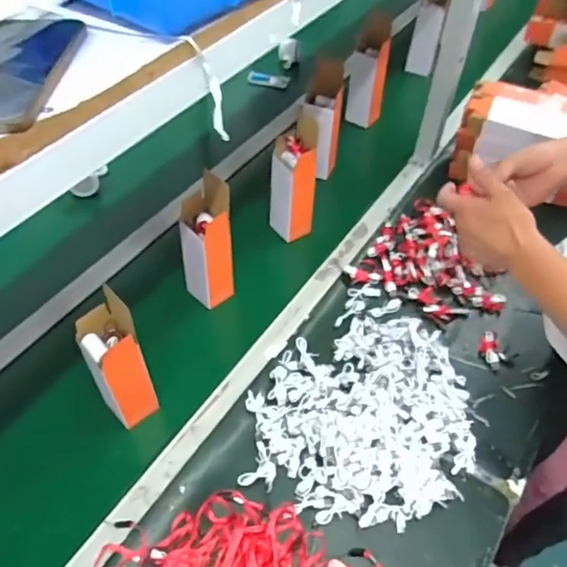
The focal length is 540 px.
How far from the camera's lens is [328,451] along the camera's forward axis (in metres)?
0.750

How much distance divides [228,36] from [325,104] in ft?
2.074

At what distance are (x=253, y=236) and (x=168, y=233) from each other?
18.1 cm

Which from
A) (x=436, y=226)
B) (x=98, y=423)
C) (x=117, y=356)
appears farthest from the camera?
(x=436, y=226)

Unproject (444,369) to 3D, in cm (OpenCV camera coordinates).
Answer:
(25.7, 13.7, 86.0)

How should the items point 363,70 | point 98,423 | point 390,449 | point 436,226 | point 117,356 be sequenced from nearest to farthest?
1. point 117,356
2. point 390,449
3. point 98,423
4. point 436,226
5. point 363,70

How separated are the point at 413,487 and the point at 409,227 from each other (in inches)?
20.72

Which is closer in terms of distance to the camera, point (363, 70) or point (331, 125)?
point (331, 125)

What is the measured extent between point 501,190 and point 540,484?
49.9 cm

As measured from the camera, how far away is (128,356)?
684 millimetres

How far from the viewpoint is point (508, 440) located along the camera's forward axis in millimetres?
802

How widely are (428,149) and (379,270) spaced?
370 mm

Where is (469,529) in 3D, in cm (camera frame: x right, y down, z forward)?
(24.6, 32.7, 71.7)

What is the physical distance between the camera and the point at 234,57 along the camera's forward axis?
503 millimetres

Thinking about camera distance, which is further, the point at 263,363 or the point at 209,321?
the point at 209,321

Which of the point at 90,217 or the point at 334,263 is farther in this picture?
the point at 90,217

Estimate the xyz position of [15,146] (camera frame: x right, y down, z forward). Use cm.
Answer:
(-17.5, -9.0, 35.3)

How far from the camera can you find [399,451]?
0.750 metres

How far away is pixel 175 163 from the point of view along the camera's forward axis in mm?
1485

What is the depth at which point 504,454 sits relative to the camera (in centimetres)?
78.9

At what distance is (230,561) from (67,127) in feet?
1.787

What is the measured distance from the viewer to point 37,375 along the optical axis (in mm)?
919

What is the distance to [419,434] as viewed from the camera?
2.536 ft
